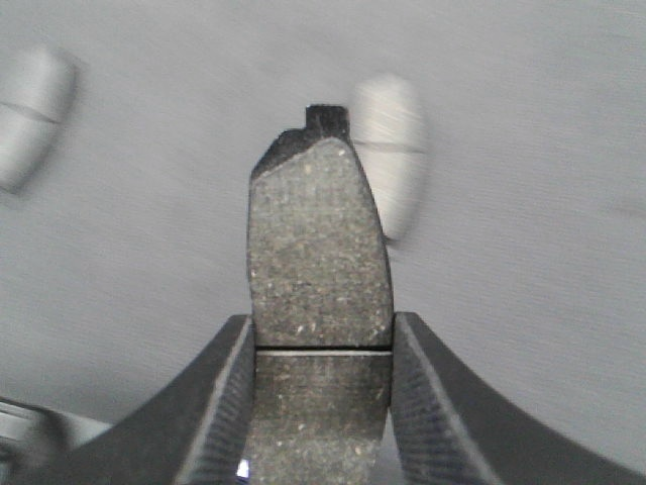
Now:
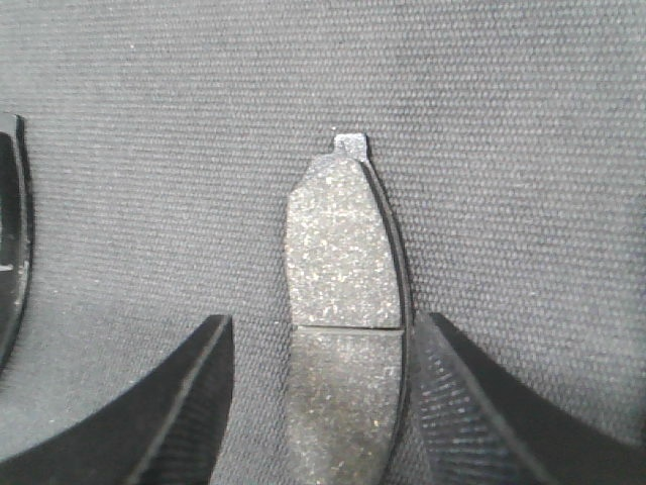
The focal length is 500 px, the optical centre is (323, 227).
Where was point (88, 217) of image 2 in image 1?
[106, 114]
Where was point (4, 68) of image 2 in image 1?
[76, 44]
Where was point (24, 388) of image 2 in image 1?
[39, 203]
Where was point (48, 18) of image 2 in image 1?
[109, 25]
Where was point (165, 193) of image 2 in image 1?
[153, 104]
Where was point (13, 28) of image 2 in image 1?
[87, 27]
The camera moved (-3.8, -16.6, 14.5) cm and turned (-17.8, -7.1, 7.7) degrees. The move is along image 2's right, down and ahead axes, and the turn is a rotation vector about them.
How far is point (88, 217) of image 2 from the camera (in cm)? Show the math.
Same point in image 1: (106, 114)
Lens distortion: small
With the camera's turn undone = (106, 114) rotated by (17.8, 7.1, -7.7) degrees = (131, -27)
Parallax in y = -27 - 217 = -244 px
Pixels from centre = -27 - 227 = -254 px
Depth = (focal length * move down - pixels from centre * move ahead) / parallax = (500 * (-16.6) - (-254) * 14.5) / (-244) = (-8300 - (-3683)) / (-244) = -4617 / (-244) = 18.9 cm
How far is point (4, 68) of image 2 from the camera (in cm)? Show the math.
Same point in image 1: (76, 44)
Lens distortion: small
With the camera's turn undone = (76, 44) rotated by (17.8, 7.1, -7.7) degrees = (80, -105)
Parallax in y = -105 - 68 = -173 px
Pixels from centre = -105 - 227 = -332 px
Depth = (focal length * move down - pixels from centre * move ahead) / parallax = (500 * (-16.6) - (-332) * 14.5) / (-173) = (-8300 - (-4814)) / (-173) = -3486 / (-173) = 20.2 cm
